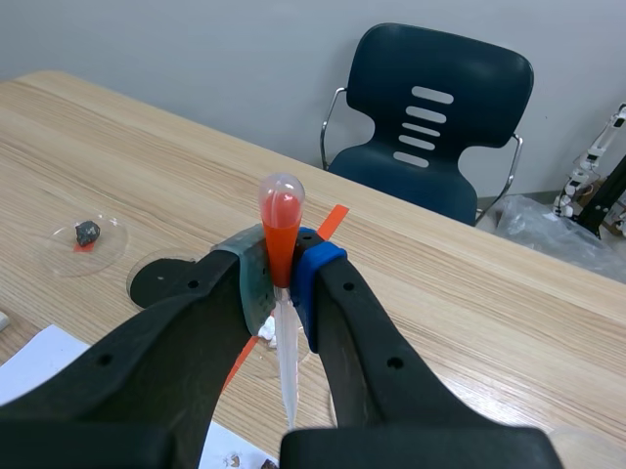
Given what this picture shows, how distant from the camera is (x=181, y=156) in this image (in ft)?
1.909

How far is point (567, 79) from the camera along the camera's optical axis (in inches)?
48.98

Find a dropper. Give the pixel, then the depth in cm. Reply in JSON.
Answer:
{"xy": [280, 234], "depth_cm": 9.6}

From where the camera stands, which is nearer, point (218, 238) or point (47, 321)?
point (47, 321)

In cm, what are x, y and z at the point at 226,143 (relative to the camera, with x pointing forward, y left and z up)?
(61.8, 15.0, 14.5)

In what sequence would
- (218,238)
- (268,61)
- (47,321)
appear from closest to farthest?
1. (47,321)
2. (218,238)
3. (268,61)

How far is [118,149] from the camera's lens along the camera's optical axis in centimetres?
57.8

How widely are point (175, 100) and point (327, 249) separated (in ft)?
3.588

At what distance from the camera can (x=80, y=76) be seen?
37.71 inches

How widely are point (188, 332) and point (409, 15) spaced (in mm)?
1123

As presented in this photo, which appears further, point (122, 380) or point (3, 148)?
point (3, 148)

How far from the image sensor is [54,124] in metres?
0.605

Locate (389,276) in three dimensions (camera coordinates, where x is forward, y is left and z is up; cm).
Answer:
(46.2, -8.5, -5.2)

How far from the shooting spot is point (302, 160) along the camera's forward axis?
1276mm

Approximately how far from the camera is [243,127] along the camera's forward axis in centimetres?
114.9

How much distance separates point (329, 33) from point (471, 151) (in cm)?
73.6

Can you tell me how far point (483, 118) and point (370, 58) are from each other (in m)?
0.323

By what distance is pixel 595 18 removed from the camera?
3.604 feet
